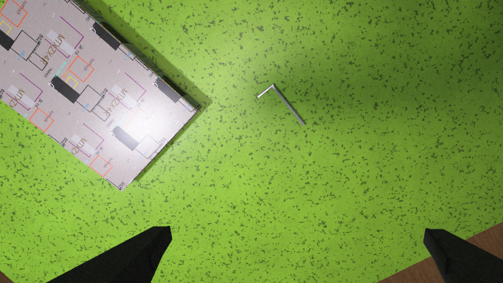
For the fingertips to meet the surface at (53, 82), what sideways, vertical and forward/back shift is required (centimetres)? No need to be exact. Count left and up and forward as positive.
25, 3, 18

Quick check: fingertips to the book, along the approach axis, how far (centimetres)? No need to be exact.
18

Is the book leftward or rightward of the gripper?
left

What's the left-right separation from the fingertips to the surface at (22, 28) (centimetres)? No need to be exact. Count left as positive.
26

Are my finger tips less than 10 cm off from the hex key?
No.

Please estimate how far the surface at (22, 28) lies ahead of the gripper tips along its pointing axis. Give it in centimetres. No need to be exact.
18

